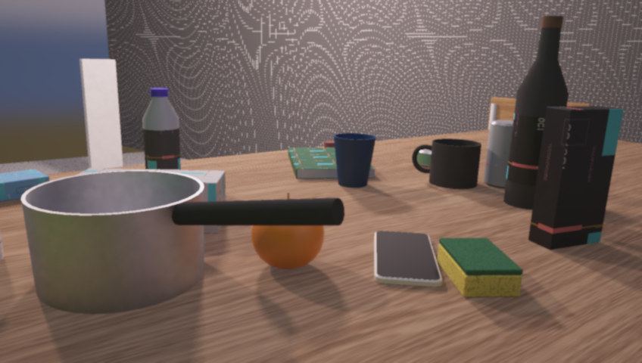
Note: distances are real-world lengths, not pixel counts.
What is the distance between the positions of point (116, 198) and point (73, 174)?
432 mm

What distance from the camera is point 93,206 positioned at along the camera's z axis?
1.873ft

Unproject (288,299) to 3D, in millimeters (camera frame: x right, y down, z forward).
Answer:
(-31, 116, 484)

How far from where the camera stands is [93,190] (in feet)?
1.86

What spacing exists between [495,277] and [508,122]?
0.50 m

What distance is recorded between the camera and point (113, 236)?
0.43 m

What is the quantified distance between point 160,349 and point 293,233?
175 mm

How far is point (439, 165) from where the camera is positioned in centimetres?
92.3

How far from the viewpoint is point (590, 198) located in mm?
636

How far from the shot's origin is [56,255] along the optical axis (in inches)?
17.19

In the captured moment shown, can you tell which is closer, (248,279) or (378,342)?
(378,342)

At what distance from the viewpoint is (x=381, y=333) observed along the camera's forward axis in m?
0.43

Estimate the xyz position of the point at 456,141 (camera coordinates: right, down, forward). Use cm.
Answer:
(26.9, -8.0, 98.1)

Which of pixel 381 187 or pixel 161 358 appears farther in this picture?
pixel 381 187

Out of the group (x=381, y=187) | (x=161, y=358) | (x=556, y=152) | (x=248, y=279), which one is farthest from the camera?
(x=381, y=187)

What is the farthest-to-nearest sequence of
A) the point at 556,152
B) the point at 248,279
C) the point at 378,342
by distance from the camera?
1. the point at 556,152
2. the point at 248,279
3. the point at 378,342

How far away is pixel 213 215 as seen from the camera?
1.423 feet

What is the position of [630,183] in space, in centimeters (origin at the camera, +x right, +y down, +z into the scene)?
(62.5, 0.4, 100.0)

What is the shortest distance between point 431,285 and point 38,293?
15.23 inches

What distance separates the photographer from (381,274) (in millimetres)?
528

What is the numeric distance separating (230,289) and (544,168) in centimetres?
41.7

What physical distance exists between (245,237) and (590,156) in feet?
1.47
